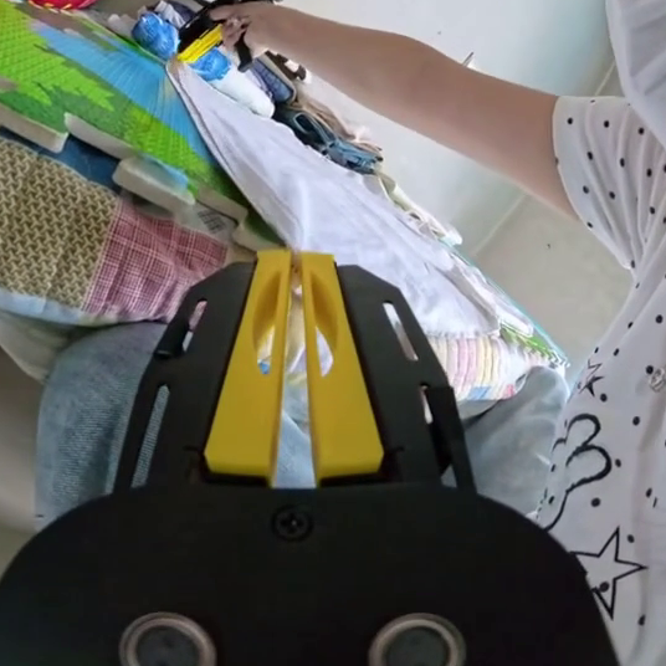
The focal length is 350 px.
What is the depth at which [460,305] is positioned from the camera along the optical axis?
1.561 feet

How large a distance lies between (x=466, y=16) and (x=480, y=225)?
1.352m

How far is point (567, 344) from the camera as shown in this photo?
188.7 cm

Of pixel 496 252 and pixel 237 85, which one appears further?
pixel 496 252

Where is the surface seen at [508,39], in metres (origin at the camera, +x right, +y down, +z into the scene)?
(0.927, -1.364, 1.194)

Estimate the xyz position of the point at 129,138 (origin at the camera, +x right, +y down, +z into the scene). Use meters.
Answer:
(-0.132, -0.120, 0.176)

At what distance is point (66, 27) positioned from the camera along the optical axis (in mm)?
220

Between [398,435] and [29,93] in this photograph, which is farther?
[29,93]

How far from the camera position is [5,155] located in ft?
0.383

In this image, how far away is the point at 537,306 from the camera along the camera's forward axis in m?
2.040

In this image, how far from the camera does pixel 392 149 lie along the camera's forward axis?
1.447 m

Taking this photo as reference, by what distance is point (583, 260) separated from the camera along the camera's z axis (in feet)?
6.118

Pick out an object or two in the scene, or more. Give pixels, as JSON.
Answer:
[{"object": "white short sleeve", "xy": [323, 198]}]

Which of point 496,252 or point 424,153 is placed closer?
point 424,153

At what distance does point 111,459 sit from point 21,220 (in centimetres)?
13.6

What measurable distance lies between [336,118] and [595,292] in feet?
6.195

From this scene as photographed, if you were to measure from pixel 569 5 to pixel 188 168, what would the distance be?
7.628ft

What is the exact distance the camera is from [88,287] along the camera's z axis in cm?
17.0
